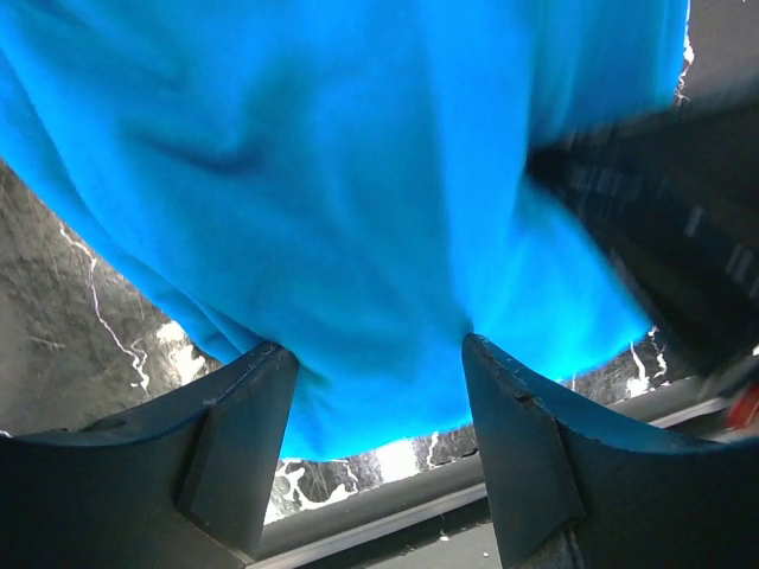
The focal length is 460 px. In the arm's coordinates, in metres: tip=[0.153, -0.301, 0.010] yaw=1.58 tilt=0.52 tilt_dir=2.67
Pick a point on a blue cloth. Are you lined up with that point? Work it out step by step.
Blue cloth: at (297, 171)
Where the gripper would land: (375, 348)
Offset right in the picture ≈ -0.021 m
Offset up in the picture ≈ 0.058 m
Picture right, in the arm's axes = (cos(yaw), sin(yaw)) = (cos(1.58), sin(1.58)) = (-0.009, 1.000)
Picture up, in the arm's axes = (-sin(yaw), cos(yaw)) = (-1.000, -0.009)
Move = offset right · picture right + offset up · picture up = -0.021 · (-0.009, 1.000) + 0.058 · (-1.000, -0.009) = (-0.058, -0.022) m
Target = tip + move = (0.153, -0.301) + (-0.058, -0.022) = (0.095, -0.323) m
Distance to move = √((-0.058)² + (-0.022)²) = 0.062 m
Lined up (within 0.02 m)? 0.062 ≥ 0.02, so no
